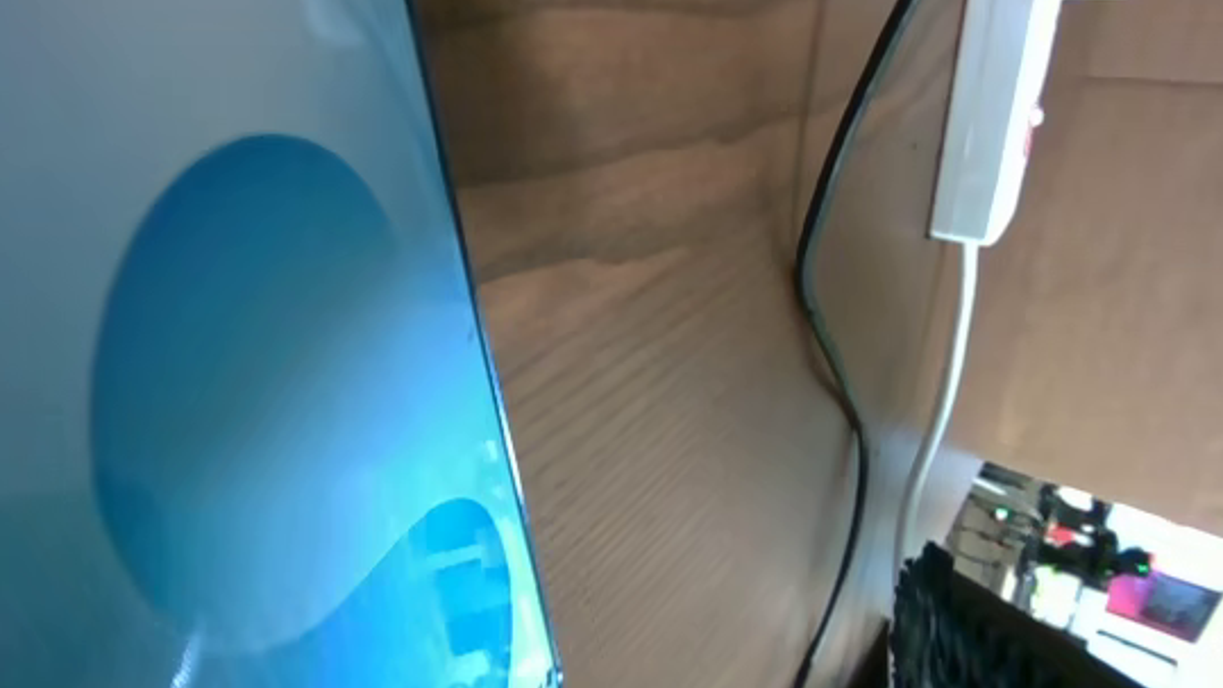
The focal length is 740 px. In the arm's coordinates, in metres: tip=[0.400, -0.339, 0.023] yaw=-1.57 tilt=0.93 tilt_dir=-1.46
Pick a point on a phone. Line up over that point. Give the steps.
Phone: at (198, 555)
Spot straight below the gripper: (425, 516)
Offset right in the picture ≈ -0.033 m
Offset up in the picture ≈ 0.013 m, after correcting for the viewing angle (in raw pixels, the point is below the landing spot)
Picture right, in the arm's axes = (cos(yaw), sin(yaw)) = (cos(-1.57), sin(-1.57)) = (0.001, -1.000)
Picture up, in the arm's axes = (-sin(yaw), cos(yaw)) = (1.000, 0.001)
Move = offset right × picture right + offset up × picture up = -0.033 × (0.001, -1.000) + 0.013 × (1.000, 0.001) = (0.013, 0.033) m
Goal = tip + move = (0.400, -0.339) + (0.013, 0.033) = (0.413, -0.306) m
Length of the move = √(0.013² + 0.033²) = 0.035 m
Lined up before moving (within 0.02 m)? 0.035 ≥ 0.02, so no
